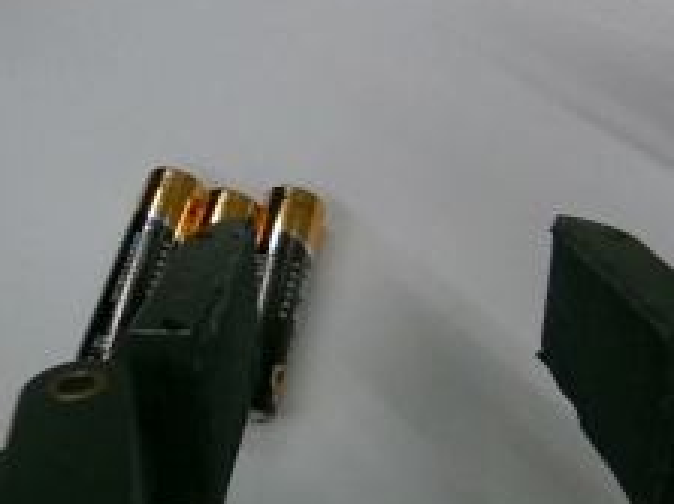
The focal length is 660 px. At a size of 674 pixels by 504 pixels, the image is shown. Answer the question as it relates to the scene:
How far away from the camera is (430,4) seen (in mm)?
186

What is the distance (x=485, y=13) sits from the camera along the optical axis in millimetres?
182

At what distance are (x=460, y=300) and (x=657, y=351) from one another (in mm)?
73

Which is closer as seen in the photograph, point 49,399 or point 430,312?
point 49,399

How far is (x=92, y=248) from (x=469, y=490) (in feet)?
0.331

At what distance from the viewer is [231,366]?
3.26 inches

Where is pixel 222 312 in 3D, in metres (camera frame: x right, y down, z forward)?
(-0.014, 0.007, 0.078)

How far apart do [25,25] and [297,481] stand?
15.7 cm

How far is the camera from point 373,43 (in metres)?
0.181

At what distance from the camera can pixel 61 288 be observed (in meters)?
0.154

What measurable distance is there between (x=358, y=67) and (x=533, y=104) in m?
0.047

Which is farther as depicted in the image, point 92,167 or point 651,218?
point 92,167

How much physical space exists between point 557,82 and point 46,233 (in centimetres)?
13.5

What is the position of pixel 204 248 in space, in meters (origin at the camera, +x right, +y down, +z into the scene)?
(-0.018, 0.000, 0.090)

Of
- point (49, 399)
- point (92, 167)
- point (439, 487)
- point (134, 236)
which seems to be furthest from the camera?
point (92, 167)

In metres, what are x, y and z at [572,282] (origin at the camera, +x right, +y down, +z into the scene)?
(0.033, 0.004, 0.091)

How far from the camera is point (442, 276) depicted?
0.483 feet

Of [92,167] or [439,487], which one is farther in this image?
[92,167]

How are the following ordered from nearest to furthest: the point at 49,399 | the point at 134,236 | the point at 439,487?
the point at 49,399, the point at 439,487, the point at 134,236

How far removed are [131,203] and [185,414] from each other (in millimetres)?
103

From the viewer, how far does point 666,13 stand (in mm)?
177

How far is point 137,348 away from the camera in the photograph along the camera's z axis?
70 mm

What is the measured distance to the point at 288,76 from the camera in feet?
0.583
